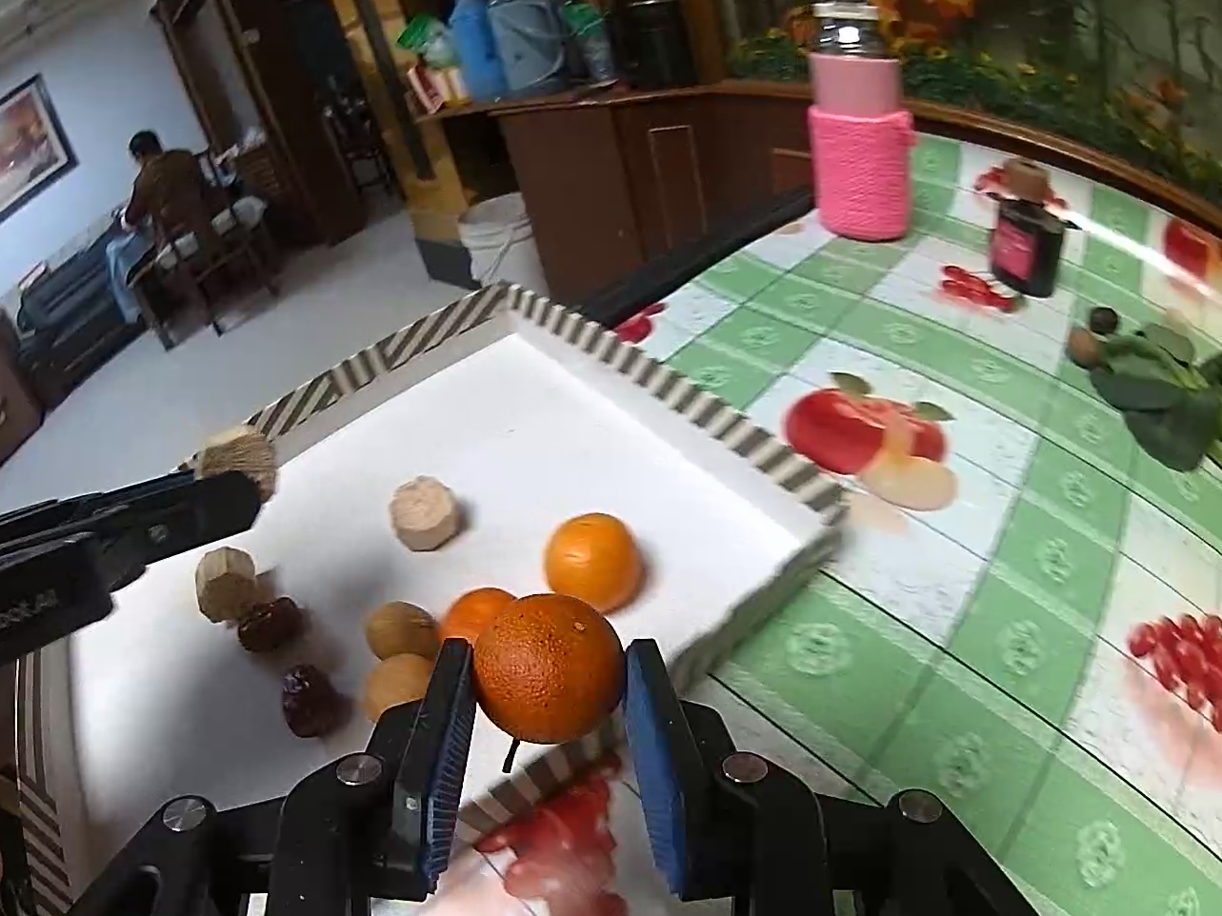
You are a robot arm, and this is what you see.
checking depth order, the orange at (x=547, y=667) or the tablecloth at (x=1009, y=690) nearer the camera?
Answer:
orange
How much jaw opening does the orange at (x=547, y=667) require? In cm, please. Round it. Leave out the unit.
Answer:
3
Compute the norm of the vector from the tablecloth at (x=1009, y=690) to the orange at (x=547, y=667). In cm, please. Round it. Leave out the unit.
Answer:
17
